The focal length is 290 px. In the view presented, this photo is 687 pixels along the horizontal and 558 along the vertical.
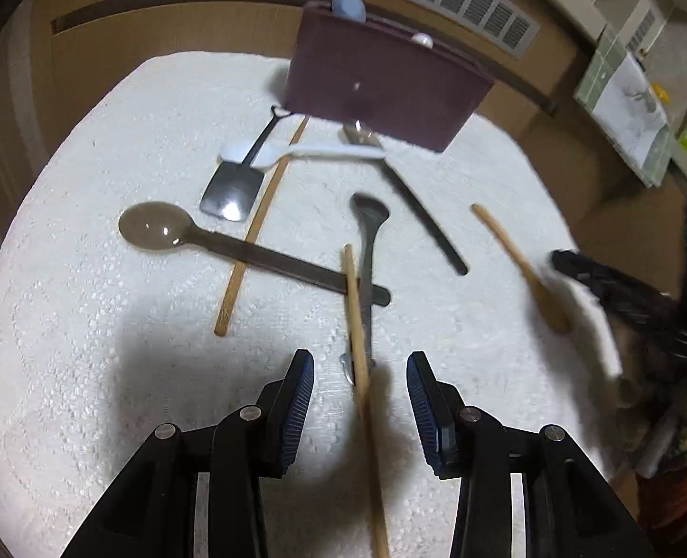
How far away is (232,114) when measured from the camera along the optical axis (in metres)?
0.215

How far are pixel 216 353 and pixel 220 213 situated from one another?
0.269 feet

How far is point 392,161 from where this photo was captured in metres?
0.242

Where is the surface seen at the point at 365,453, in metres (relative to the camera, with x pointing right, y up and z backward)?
(0.009, -0.081, -0.118)

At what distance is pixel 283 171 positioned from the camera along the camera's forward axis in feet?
0.634

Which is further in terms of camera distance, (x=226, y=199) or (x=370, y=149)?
(x=370, y=149)

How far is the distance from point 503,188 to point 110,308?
37.6 cm

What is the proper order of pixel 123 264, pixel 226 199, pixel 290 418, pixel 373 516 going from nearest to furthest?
1. pixel 290 418
2. pixel 373 516
3. pixel 123 264
4. pixel 226 199

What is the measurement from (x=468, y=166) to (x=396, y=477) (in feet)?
0.996

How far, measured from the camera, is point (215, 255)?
14.6 cm

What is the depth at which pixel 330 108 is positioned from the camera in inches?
9.34

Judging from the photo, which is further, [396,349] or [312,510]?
[396,349]

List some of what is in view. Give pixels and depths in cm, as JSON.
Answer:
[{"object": "white spoon", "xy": [311, 153], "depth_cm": 20.6}, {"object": "brown spoon", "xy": [153, 231], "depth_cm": 13.3}, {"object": "maroon bin", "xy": [385, 88], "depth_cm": 21.8}, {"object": "metal shovel spoon", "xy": [234, 189], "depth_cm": 16.5}, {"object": "wooden chopstick", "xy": [357, 320], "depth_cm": 14.9}, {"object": "wooden spoon", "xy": [524, 265], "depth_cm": 22.9}]

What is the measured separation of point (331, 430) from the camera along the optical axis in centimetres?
12.0

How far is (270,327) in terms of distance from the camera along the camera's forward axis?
0.137 metres

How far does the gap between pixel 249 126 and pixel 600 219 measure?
92.1cm

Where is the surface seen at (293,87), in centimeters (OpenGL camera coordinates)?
(-4.7, 17.1, -21.8)

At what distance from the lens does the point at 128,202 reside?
14.3cm
